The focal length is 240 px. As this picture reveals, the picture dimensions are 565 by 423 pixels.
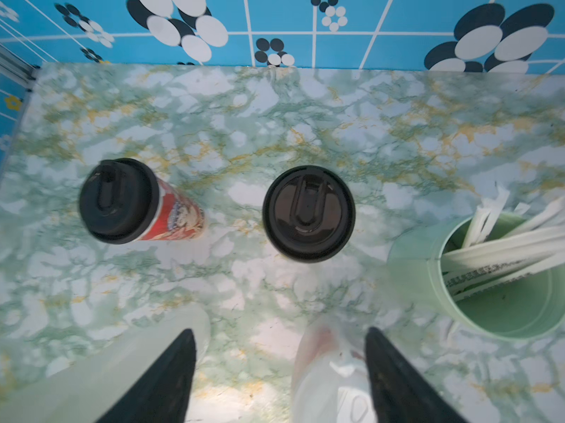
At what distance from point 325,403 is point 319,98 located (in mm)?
412

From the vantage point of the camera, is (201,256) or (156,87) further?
(156,87)

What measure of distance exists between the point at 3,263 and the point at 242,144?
490 millimetres

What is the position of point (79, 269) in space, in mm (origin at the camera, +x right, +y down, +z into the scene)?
(-362, 96, 408)

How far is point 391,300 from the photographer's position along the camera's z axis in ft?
1.181

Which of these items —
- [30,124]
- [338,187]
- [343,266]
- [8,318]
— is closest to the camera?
[338,187]

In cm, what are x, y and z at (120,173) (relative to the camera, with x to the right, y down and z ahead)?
(-16.5, -3.6, 23.4)

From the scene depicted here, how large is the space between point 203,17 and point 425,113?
39.8 cm

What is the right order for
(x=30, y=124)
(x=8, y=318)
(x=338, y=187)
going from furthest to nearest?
(x=30, y=124)
(x=8, y=318)
(x=338, y=187)

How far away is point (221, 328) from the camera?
37.2 cm

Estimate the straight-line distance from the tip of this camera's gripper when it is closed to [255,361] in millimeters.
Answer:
312

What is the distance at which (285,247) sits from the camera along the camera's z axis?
0.219m

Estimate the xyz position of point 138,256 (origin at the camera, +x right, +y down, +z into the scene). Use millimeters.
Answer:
(-252, 72, 403)

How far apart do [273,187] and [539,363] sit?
0.425 m

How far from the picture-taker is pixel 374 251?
0.373 m

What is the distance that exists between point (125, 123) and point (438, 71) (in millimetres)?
589

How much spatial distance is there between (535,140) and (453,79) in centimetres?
15.2

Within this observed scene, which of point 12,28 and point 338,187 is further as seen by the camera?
point 12,28

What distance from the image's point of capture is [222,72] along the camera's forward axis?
0.456m

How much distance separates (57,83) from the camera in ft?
1.599

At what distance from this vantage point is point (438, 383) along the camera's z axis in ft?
1.109

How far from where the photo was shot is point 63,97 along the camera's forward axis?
1.569ft

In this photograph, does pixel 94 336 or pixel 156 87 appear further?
pixel 156 87

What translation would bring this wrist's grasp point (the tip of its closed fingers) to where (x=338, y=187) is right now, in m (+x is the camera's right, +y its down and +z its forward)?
(0.053, -0.069, 0.119)

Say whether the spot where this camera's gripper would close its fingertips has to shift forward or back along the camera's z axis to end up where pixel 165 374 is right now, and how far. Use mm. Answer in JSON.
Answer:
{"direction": "back", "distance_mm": 26}

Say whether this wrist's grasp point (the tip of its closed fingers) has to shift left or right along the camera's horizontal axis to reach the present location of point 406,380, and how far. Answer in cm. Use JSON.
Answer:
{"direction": "right", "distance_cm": 3.9}

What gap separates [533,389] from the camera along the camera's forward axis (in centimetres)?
32.9
